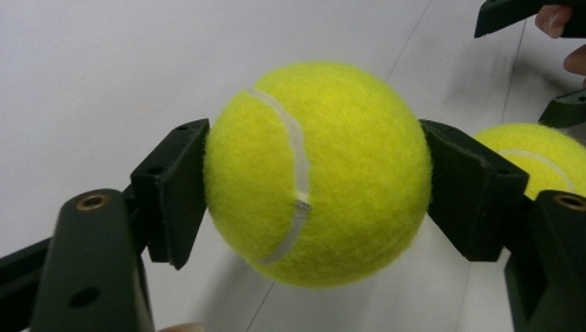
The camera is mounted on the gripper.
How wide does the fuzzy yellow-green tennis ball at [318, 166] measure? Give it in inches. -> 2.6
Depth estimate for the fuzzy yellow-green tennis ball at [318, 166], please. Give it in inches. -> 2.8
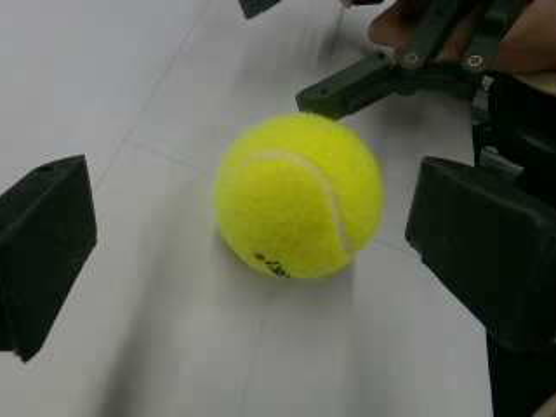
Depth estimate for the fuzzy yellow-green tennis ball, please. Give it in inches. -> 4.9
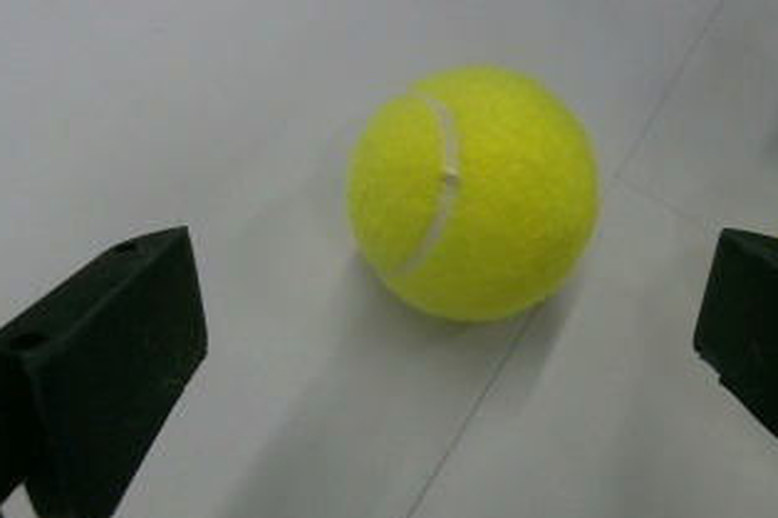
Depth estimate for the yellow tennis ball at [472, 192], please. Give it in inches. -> 4.5
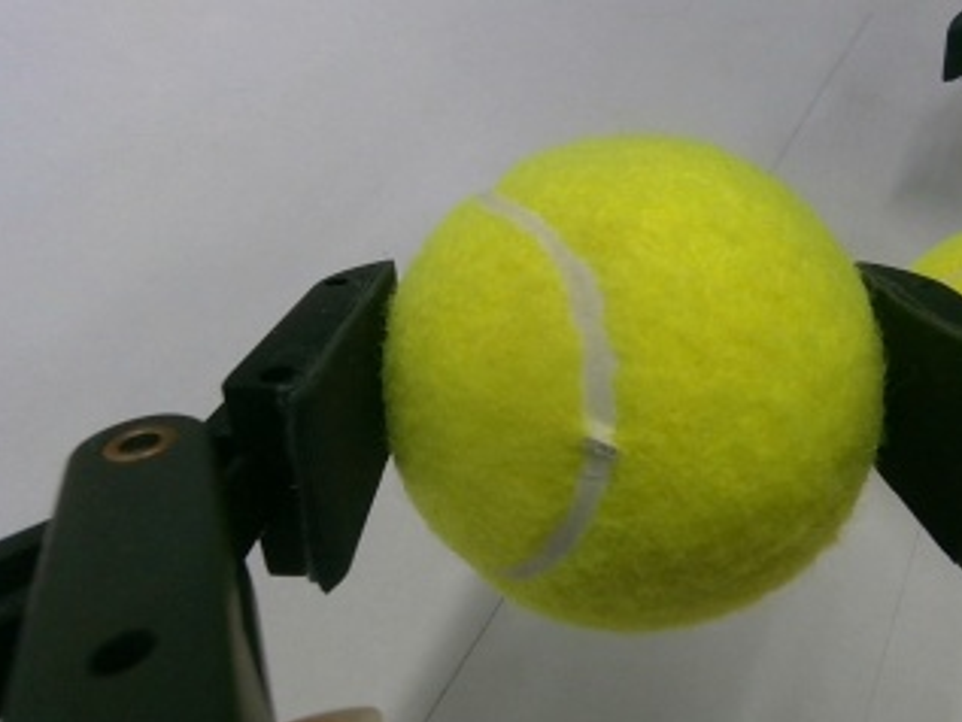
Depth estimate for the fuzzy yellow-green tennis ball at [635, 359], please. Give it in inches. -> 2.9
